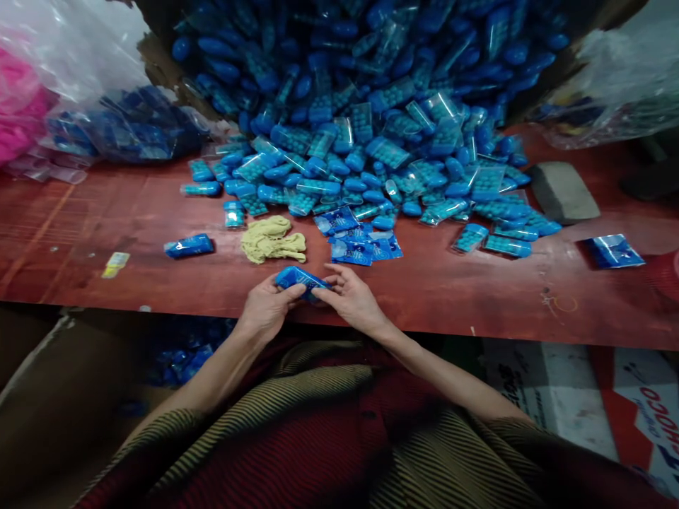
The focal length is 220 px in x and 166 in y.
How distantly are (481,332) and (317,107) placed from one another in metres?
0.531

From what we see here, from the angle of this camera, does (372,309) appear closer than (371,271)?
Yes

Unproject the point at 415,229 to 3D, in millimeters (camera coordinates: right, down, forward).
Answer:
(134, -60, 407)

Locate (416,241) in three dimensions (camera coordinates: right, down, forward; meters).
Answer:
(0.132, -0.030, 0.398)

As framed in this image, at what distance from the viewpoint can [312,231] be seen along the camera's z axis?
0.395m

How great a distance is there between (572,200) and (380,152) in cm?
34.0

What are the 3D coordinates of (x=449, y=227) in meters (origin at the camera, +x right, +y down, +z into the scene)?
(0.195, -0.063, 0.413)

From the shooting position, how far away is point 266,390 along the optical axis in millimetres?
231

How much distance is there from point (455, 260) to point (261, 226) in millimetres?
338

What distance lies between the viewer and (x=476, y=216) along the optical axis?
421 millimetres

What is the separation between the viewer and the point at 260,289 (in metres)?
0.284

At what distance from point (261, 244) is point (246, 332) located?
17.7 centimetres

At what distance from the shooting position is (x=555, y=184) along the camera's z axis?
413 millimetres

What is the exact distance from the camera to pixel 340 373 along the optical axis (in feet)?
0.919

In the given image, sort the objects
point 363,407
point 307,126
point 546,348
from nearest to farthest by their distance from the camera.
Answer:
point 363,407 < point 307,126 < point 546,348

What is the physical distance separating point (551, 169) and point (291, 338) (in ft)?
2.025

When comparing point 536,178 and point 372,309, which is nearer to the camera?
point 372,309

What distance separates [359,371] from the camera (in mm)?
286

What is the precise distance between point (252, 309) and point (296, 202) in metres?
0.239

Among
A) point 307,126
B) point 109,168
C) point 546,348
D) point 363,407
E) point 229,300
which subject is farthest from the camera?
point 546,348

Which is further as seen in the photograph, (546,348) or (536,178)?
(546,348)

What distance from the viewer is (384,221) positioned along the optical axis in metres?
0.398

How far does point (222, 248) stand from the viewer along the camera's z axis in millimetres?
378
